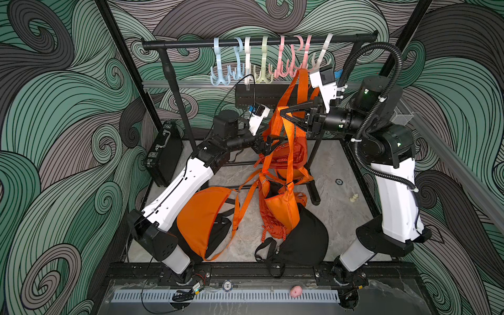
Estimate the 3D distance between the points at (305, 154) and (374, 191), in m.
0.578
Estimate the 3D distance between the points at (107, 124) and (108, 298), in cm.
65.9
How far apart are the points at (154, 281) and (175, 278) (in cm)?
12.7
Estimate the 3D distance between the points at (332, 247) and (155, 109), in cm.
115.0
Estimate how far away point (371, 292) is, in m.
0.715
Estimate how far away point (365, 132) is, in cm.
38.3
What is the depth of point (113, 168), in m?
0.812
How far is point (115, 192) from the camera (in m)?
0.825
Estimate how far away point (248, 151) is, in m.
0.624
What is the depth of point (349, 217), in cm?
91.9
